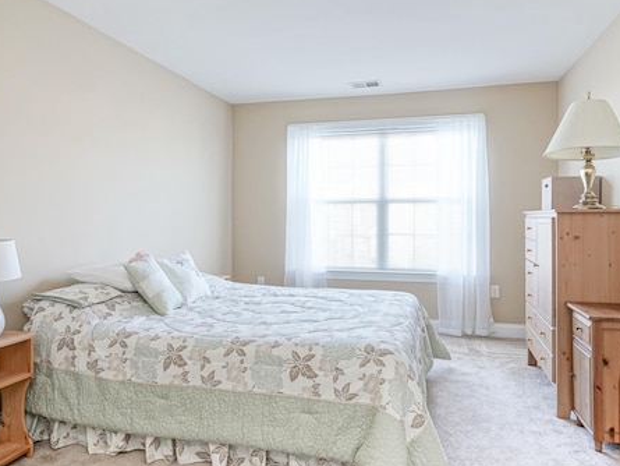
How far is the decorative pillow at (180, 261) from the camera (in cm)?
329.5
